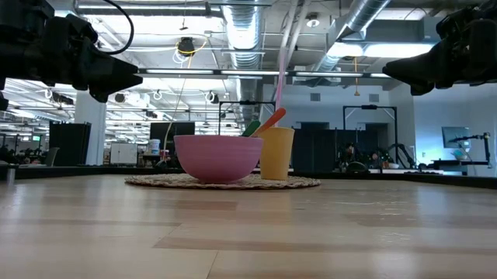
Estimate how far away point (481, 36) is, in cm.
30.7
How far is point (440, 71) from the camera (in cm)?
36.3
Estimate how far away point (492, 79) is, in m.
0.363
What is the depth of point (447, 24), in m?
0.394
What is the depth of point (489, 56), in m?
0.305
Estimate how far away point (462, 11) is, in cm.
37.1
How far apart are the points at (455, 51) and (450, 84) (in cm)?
6.3
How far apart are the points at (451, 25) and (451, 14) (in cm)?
1.9
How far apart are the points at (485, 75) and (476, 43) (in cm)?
9.3
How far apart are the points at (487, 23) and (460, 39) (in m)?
0.066
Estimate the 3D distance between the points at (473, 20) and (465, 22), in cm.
1.4
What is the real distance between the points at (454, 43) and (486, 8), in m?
0.056
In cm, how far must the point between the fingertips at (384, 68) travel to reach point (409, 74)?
3.9
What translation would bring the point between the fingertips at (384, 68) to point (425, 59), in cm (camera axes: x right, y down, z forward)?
4.4, -0.5, -3.4
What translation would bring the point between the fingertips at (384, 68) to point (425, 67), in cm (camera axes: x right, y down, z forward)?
4.4, 0.7, -3.3
